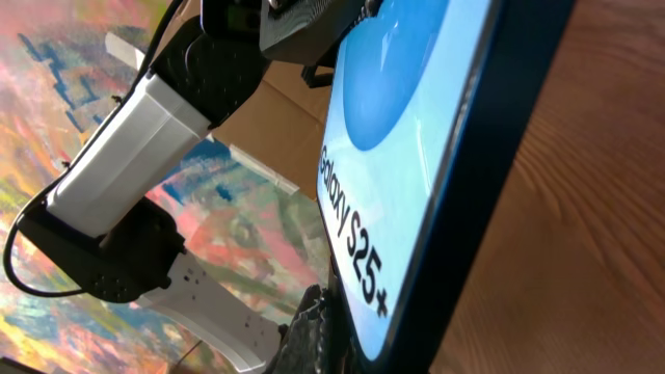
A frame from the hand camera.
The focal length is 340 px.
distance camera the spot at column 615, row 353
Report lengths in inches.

11.5in

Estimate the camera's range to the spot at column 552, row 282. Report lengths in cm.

37.0cm

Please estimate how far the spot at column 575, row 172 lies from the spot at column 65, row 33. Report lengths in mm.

1057mm

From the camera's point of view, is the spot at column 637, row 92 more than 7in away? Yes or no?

yes

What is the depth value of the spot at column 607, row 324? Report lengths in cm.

30.9cm

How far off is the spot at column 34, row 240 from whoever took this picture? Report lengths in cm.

29.5cm

